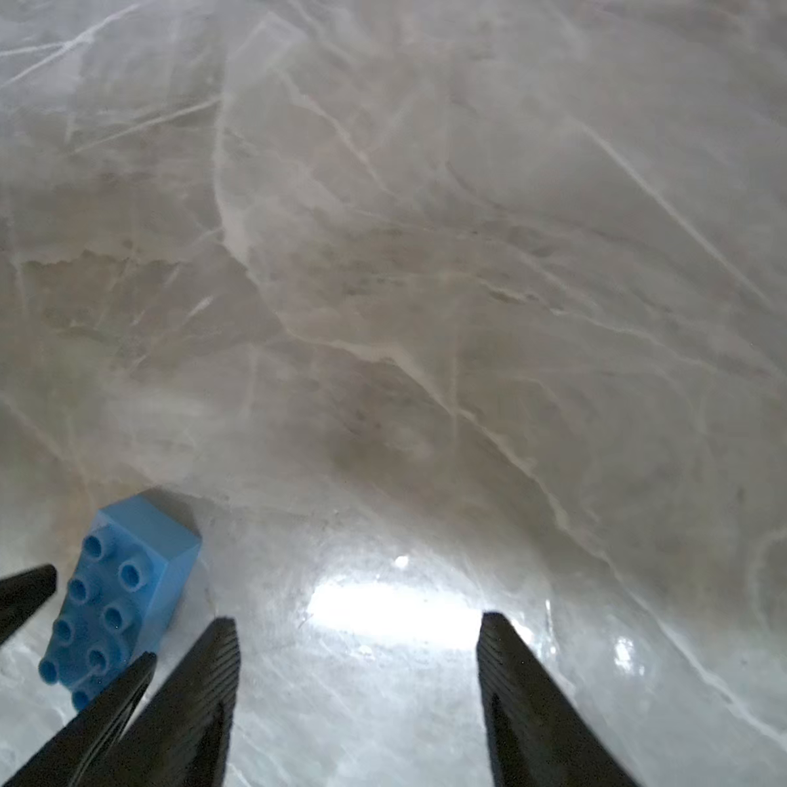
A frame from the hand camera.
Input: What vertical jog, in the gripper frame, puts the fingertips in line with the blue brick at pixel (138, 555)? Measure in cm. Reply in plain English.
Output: The TCP, moving up or down in the gripper's frame to center on the blue brick at pixel (138, 555), needs to go 2.1 cm down.
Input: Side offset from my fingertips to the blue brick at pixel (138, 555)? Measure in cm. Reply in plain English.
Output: Relative to the jaws, the side-to-side position of the blue brick at pixel (138, 555) is 6.9 cm left.
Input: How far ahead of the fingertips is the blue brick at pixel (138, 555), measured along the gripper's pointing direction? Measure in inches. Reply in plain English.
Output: The along-axis distance from the fingertips to the blue brick at pixel (138, 555) works out to 1.7 in.
